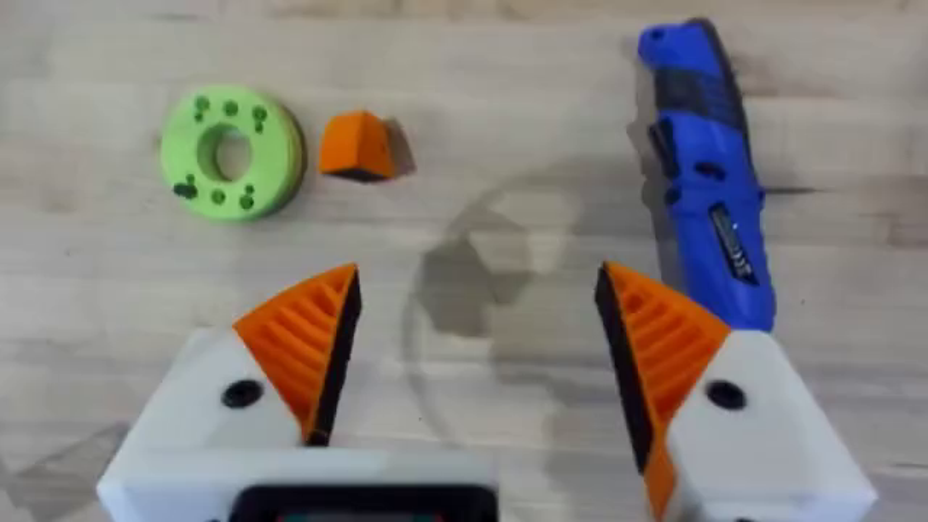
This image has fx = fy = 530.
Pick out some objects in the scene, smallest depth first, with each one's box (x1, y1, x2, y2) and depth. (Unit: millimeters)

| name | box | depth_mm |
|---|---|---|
| orange plastic block | [319, 110, 396, 181] | 271 |
| blue cordless screwdriver | [638, 19, 776, 332] | 299 |
| green ring | [161, 86, 303, 220] | 339 |

